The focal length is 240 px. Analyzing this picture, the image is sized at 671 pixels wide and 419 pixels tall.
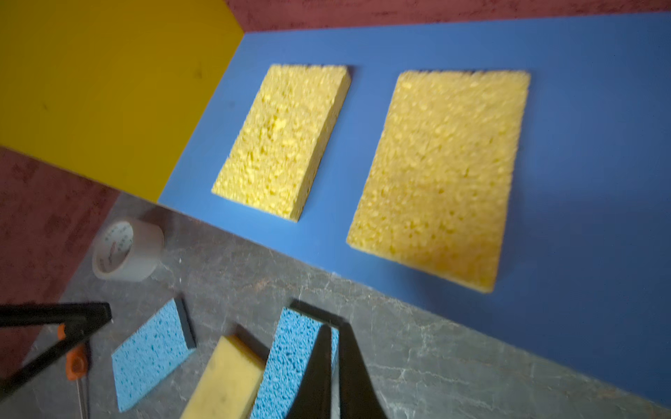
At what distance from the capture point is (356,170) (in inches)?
6.63

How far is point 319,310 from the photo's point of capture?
28.9 cm

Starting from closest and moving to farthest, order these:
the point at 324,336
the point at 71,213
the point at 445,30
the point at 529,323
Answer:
the point at 324,336 → the point at 529,323 → the point at 445,30 → the point at 71,213

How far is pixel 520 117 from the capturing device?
0.13 m

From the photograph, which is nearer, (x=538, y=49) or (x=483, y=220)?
(x=483, y=220)

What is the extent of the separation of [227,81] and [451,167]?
23.5 centimetres

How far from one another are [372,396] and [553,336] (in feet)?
0.34

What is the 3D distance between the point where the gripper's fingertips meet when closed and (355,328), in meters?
0.20

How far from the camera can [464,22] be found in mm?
181

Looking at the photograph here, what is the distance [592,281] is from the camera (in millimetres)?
111

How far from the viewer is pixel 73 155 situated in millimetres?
168

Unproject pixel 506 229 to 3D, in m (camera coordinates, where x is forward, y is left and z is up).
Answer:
(0.129, -0.096, -0.013)

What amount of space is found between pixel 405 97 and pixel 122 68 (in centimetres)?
21.4

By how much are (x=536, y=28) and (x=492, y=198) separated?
13.0 centimetres

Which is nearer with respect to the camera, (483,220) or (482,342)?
(483,220)

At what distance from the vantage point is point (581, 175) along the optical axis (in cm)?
12.6

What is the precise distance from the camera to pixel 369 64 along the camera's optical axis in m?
0.20

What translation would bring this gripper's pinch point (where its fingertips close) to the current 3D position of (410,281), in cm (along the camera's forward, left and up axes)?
(4.1, -4.7, 0.8)

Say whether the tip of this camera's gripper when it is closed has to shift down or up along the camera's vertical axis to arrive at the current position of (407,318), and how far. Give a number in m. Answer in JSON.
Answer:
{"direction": "down", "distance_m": 0.067}

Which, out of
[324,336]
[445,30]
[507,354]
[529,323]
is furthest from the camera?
[507,354]

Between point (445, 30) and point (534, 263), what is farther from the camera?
point (445, 30)

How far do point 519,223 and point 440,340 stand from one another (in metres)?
0.17

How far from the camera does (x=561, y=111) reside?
0.455ft

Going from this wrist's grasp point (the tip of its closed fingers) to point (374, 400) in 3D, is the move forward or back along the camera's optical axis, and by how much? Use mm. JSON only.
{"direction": "back", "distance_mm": 35}

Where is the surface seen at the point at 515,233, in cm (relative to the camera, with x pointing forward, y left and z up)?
(12.7, -9.9, -1.5)

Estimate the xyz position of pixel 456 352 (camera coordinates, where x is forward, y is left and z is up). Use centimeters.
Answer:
(23.4, -12.5, -13.8)

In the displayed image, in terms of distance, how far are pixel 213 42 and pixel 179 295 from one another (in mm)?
326
